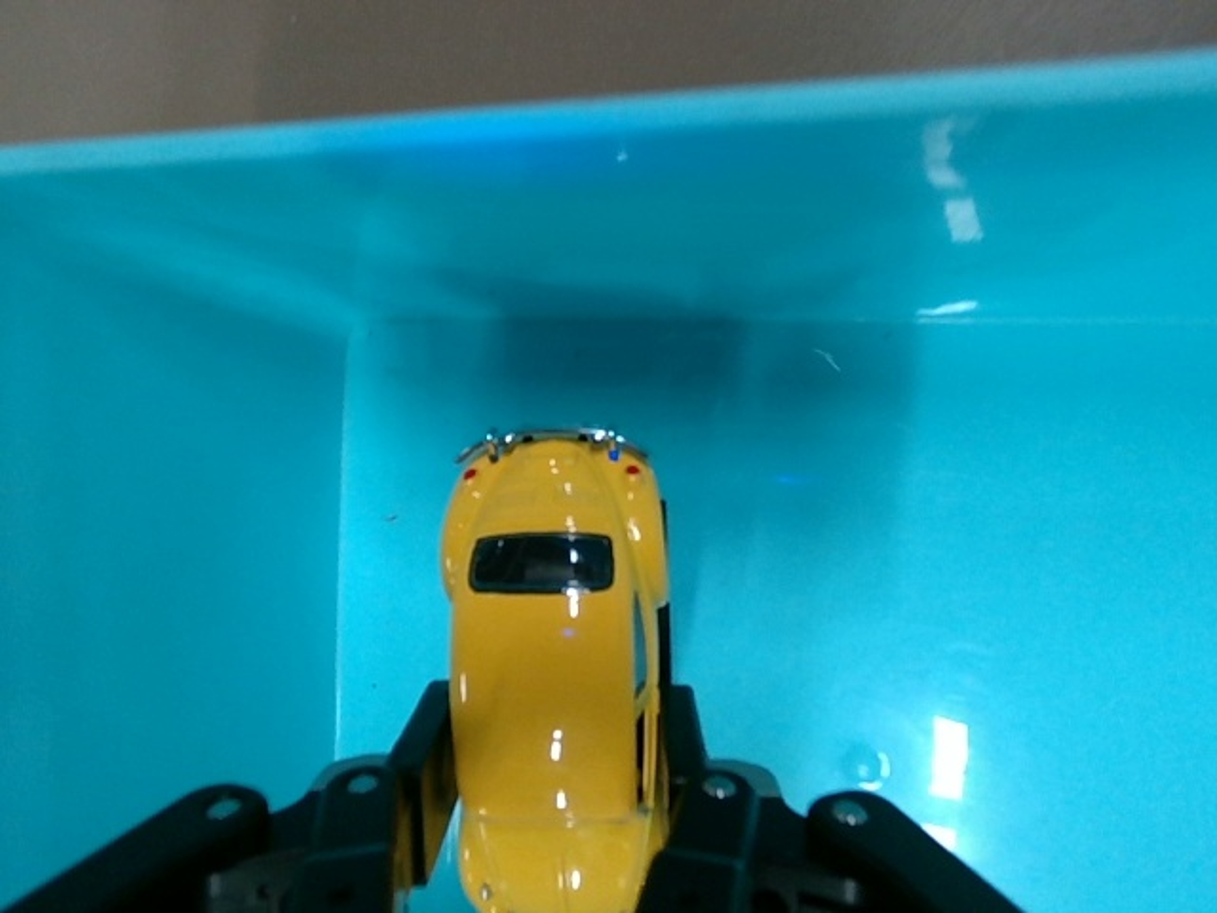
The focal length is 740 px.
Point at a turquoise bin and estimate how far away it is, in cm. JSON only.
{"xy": [894, 318], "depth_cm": 18.4}
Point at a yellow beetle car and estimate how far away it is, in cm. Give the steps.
Pixel: (556, 543)
Edges: (451, 671), (664, 671)
Span in pixels = 664 - 451 = 213 px
Physical span ≈ 4.0 cm
Distance from the camera = focal length * physical span / span in pixels = 740 * 4.0 / 213 = 13.9 cm
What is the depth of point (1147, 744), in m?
0.174
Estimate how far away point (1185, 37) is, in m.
0.169
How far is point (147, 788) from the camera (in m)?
0.161
